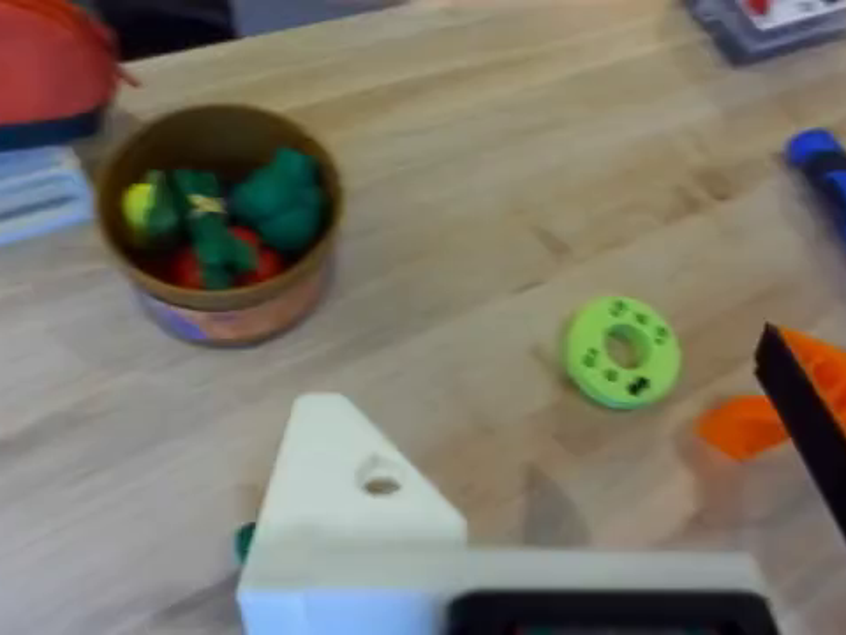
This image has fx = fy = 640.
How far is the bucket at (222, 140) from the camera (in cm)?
40.3
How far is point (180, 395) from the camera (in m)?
0.416
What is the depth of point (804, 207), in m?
0.613
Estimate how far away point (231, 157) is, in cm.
43.3
